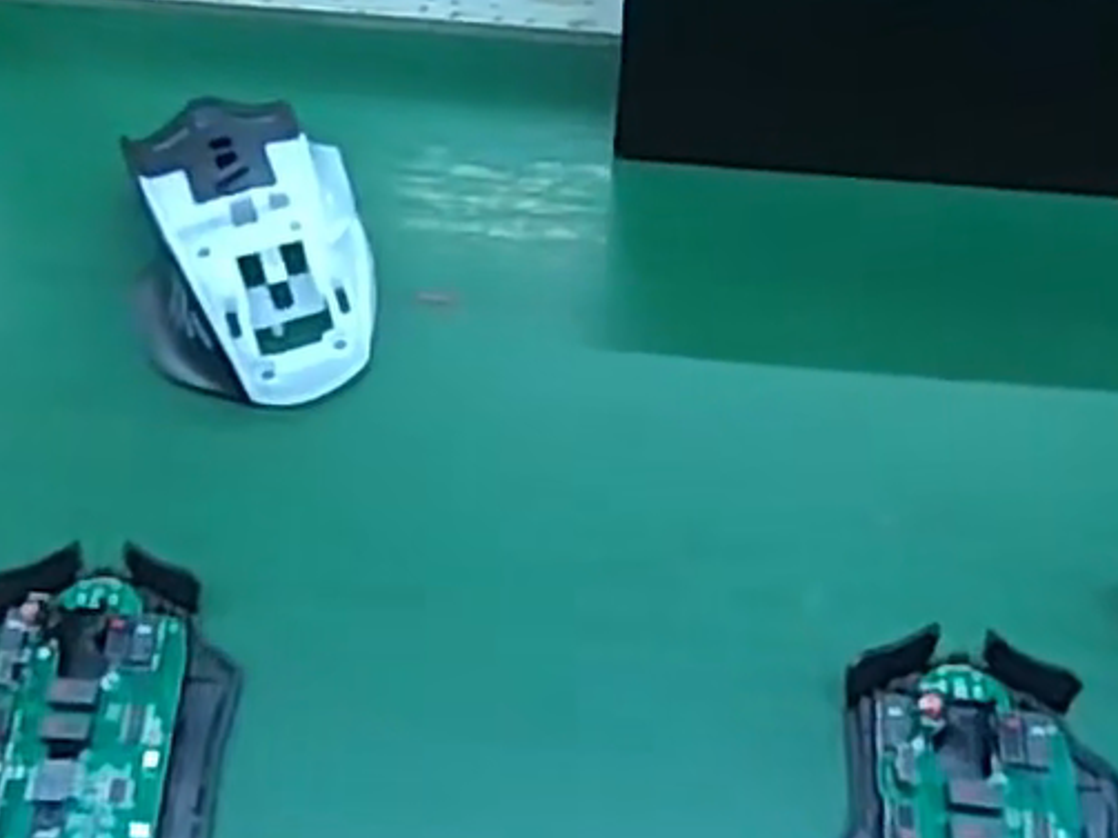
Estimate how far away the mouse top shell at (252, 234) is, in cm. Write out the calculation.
Endpoints: (261, 101), (261, 408)
Actual span ≈ 9.5 cm
Span in the image = 408 − 101 = 307 px
Focal length ≈ 1420 px
Distance = focal length × actual span ÷ span in the image = 1420 × 9.5 ÷ 307 = 43.9 cm
